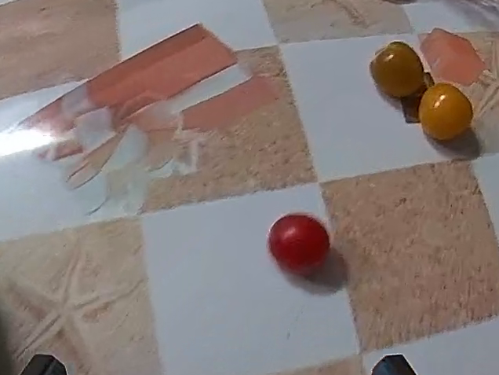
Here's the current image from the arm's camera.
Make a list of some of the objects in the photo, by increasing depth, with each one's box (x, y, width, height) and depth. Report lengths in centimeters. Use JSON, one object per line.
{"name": "red cherry tomato", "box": [268, 214, 62, 60], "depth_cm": 15.0}
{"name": "orange fruit", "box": [418, 83, 55, 58], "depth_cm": 16.4}

